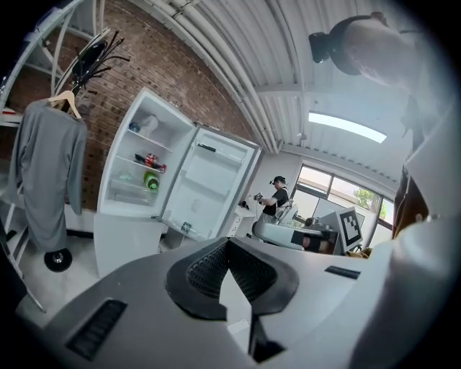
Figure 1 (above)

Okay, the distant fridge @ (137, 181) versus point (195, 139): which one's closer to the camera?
point (195, 139)
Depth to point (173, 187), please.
around 73.1 centimeters
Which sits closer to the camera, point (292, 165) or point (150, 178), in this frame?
point (150, 178)
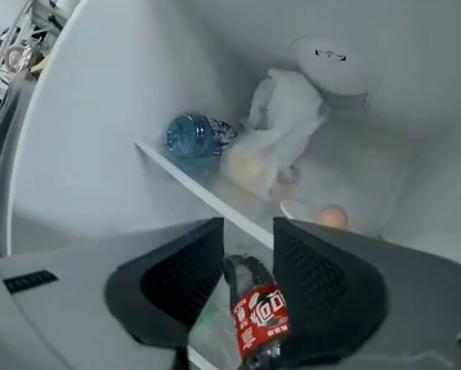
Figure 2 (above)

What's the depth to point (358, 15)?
around 9.9 centimeters
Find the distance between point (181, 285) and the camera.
around 8.2 centimeters
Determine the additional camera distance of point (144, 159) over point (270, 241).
around 12.9 centimeters
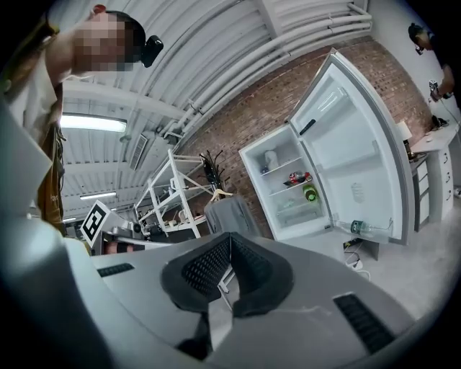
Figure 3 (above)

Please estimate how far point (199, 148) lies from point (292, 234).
around 179.4 centimeters
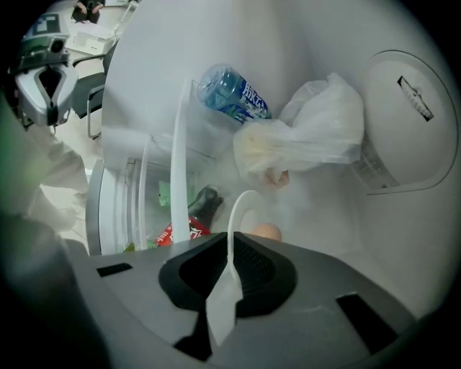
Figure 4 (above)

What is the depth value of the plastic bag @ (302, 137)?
around 11.0 centimeters
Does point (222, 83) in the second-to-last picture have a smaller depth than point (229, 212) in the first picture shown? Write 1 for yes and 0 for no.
0
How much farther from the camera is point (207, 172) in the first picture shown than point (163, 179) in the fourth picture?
29.1 centimeters
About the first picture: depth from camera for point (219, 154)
around 71.1 centimeters
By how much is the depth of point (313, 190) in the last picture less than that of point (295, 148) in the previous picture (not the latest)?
75.7 centimeters
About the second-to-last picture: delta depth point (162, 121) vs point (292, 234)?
around 73.8 centimeters
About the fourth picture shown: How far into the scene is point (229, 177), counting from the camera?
around 41.1 centimeters
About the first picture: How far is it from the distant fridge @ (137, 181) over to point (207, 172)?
around 73.3 centimeters
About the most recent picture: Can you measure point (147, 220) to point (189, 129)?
around 36.9 centimeters
